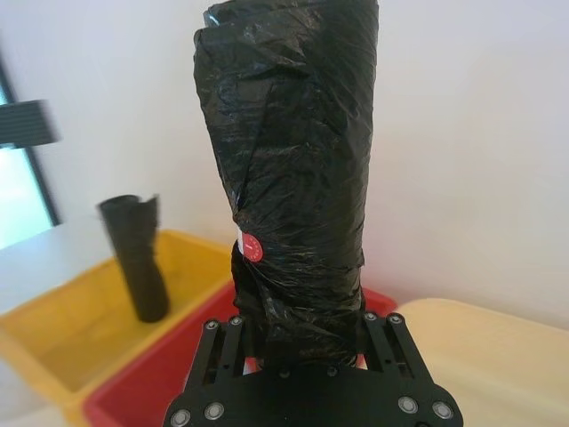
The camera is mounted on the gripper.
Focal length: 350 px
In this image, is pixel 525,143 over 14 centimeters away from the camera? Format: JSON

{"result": true}

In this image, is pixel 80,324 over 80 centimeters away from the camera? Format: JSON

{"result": false}

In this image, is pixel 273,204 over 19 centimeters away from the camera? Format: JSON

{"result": false}

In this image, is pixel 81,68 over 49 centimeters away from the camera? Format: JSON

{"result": true}

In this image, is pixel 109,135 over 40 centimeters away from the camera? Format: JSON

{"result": true}

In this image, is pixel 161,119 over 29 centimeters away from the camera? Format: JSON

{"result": true}

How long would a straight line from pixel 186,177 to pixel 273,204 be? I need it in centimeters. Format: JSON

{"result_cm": 49.2}

